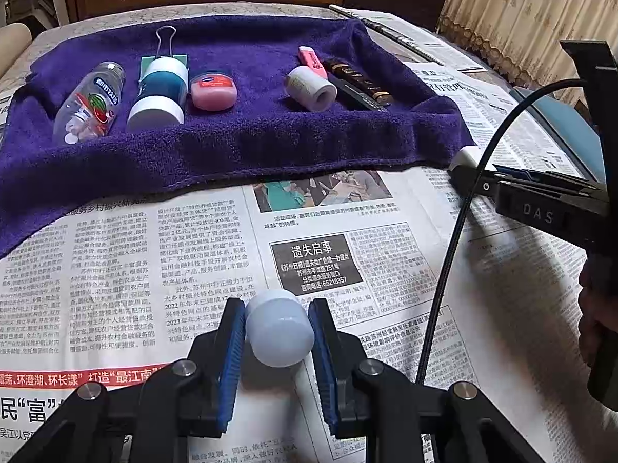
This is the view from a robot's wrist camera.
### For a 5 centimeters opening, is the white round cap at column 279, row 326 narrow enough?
yes

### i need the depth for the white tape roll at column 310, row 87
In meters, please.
0.213 meters

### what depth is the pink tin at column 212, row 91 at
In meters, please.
0.205 meters

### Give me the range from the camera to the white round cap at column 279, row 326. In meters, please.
0.101 meters

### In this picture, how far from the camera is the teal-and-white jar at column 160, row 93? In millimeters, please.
171 millimeters

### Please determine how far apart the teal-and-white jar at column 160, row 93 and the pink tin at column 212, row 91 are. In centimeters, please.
4.5 centimeters

